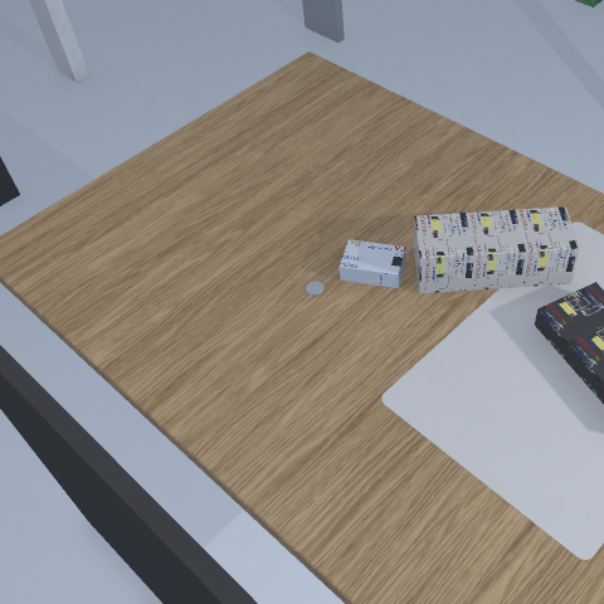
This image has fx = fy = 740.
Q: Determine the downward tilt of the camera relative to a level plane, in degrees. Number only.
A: 49
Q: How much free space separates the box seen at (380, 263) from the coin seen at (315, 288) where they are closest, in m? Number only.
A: 0.026
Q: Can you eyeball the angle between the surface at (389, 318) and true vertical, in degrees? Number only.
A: 90
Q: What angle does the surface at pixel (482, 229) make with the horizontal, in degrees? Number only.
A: 0
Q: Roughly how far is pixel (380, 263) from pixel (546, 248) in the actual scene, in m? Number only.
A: 0.224
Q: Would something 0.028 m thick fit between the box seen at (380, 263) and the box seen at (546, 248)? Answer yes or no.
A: No
